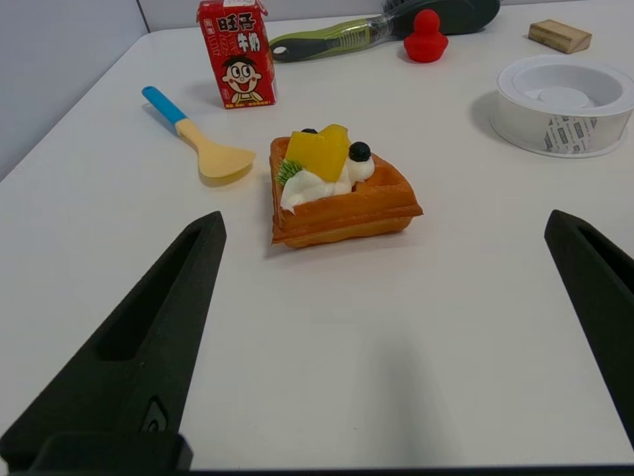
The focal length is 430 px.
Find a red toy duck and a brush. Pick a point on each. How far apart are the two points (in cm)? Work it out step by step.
Red toy duck: at (424, 43), depth ≈ 43.6 cm
Brush: at (330, 43), depth ≈ 45.9 cm
Gap across the image ≈ 9.8 cm
Depth gap = 45.9 - 43.6 = 2.3 cm
Straight-line distance = sqrt(gap across the image^2 + depth gap^2) = sqrt(9.8^2 + 2.3^2) = 10.1 cm
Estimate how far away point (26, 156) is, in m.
0.359
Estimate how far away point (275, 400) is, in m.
0.186
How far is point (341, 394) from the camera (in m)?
0.186
